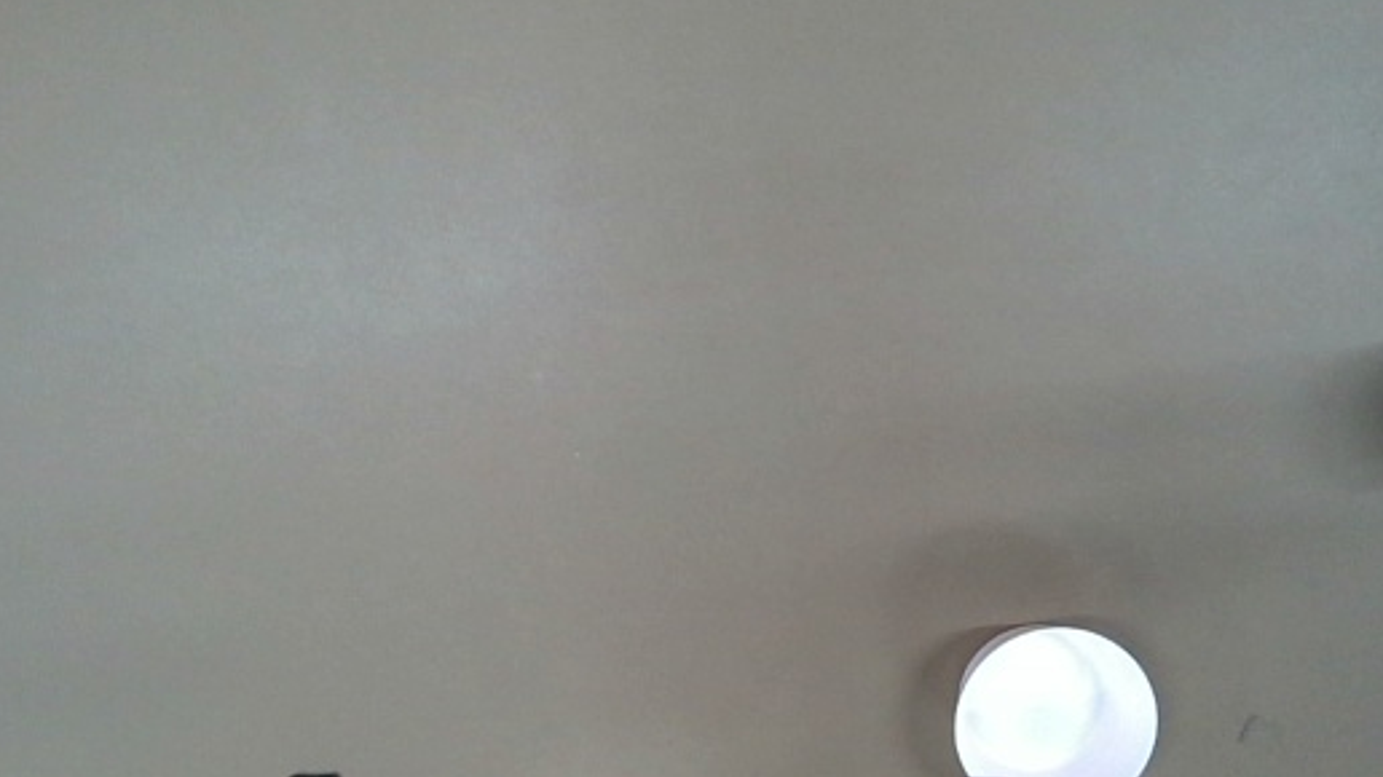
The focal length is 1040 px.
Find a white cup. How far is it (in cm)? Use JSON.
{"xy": [1057, 722], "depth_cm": 64.7}
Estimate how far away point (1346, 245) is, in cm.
60.7
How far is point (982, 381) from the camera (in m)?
0.623
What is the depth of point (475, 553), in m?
0.644
